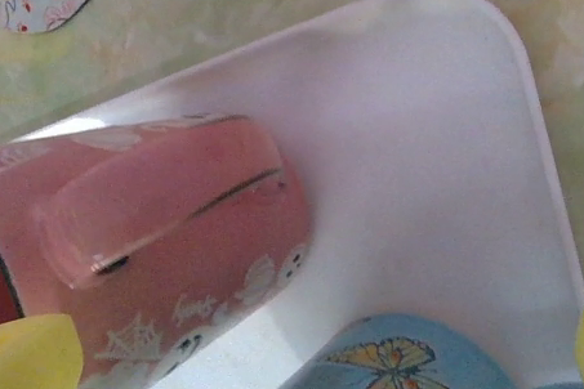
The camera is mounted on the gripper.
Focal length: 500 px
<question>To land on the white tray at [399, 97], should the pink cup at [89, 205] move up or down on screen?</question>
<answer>up</answer>
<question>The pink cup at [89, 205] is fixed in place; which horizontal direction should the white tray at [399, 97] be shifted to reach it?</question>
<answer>left</answer>
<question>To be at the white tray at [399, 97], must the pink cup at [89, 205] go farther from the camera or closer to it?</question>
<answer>farther</answer>
